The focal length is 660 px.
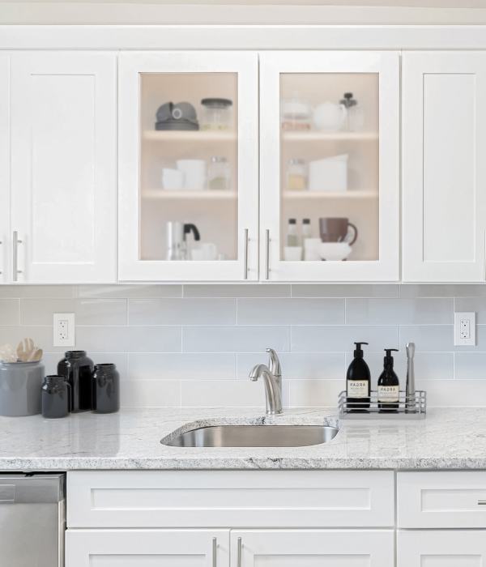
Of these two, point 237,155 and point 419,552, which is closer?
point 419,552

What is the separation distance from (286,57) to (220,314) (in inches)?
37.0

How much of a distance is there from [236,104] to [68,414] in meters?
1.20

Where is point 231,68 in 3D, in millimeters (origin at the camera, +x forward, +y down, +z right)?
(2113, -693, -38)

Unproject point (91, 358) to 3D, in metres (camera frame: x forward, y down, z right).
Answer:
(2.47, 0.28, -0.57)

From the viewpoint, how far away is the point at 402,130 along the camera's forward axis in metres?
2.11

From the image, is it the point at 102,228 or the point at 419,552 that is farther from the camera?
the point at 102,228

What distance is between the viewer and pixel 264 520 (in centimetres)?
177

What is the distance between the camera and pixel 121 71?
2.12m

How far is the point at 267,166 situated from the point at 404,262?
536 millimetres

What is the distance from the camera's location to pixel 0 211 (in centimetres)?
212

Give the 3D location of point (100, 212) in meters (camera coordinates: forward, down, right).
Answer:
(2.12, -0.23, -0.46)

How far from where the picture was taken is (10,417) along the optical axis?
2.25 meters

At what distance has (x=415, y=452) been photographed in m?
1.81

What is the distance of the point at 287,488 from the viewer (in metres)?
1.78

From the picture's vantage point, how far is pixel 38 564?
1761mm

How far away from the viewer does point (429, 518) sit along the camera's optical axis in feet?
5.82

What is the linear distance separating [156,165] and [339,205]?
611mm

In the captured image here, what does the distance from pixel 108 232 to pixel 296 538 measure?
3.56 feet

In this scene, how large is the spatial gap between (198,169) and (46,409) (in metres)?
0.95
